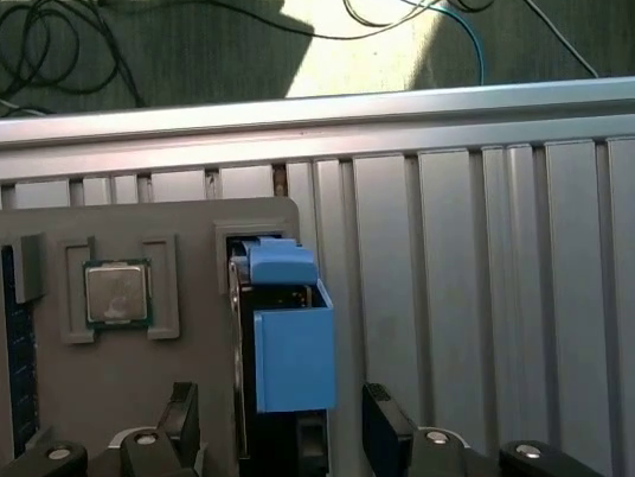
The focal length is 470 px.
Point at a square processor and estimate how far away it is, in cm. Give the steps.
Pixel: (117, 284)
Edges: (116, 261), (118, 327)
Size in pixels = √((118 − 116)² + (327 − 261)²) = 66 px
Actual size ≈ 3.6 cm
Depth = focal length × actual size ÷ size in pixels = 470 × 3.6 ÷ 66 = 25.6 cm
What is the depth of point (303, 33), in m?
1.118
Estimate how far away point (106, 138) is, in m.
0.275
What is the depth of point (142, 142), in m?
0.279
